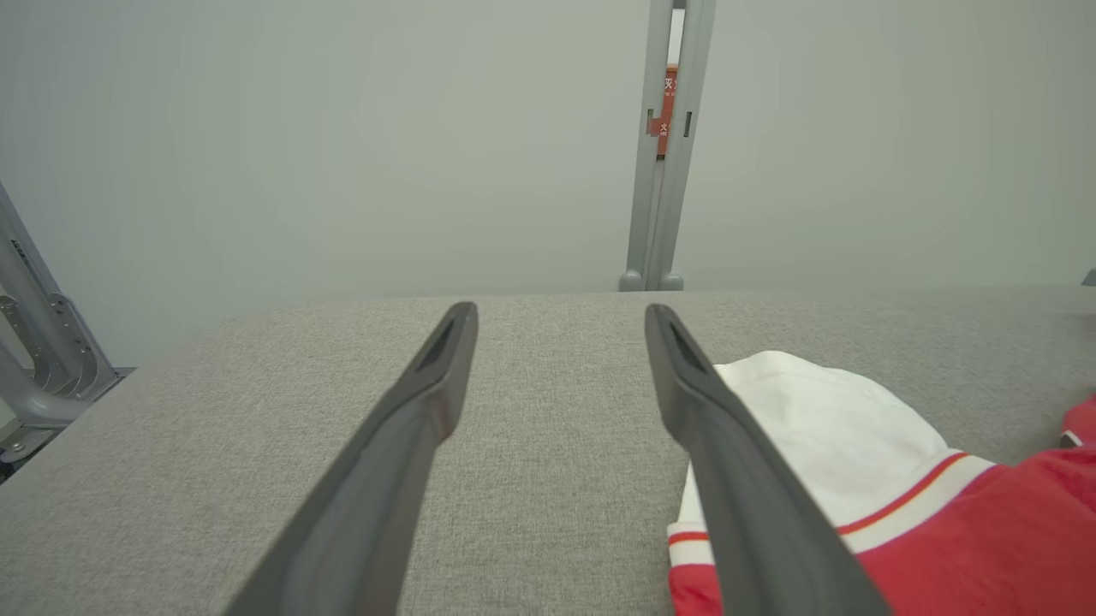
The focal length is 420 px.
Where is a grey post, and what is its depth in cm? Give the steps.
Position in the image: (664, 171)
Endpoints: (638, 141), (693, 148)
Size in pixels = √((693 − 638)² + (148 − 141)²) = 55 px
Real size ≈ 8.1 cm
Distance from the camera = focal length × real size / size in pixels = 420 × 8.1 / 55 = 61.9 cm
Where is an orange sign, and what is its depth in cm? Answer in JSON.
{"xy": [666, 108], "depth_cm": 60.3}
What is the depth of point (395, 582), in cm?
6.3
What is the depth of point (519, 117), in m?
0.600
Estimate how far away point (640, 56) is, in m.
0.568
